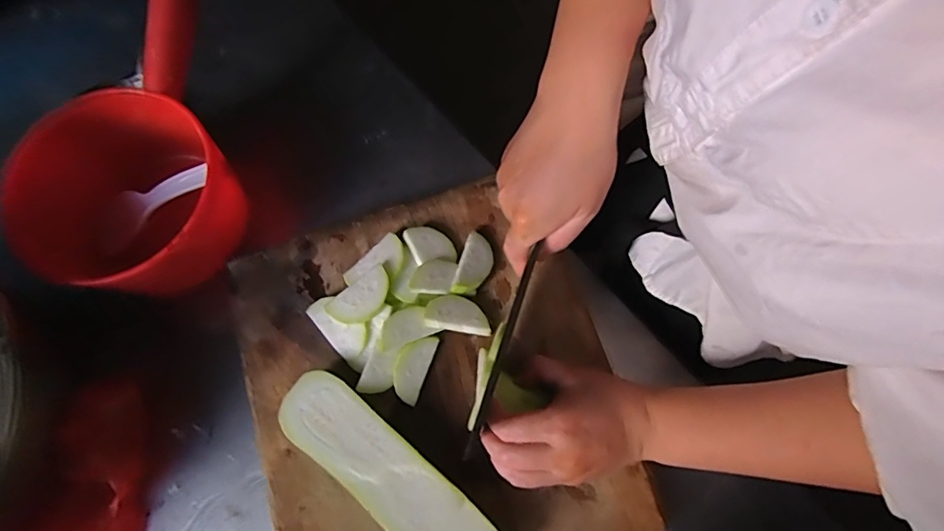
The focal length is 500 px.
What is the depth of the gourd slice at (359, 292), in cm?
44.8
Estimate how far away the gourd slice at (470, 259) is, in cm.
46.3
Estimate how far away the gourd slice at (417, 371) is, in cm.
44.0
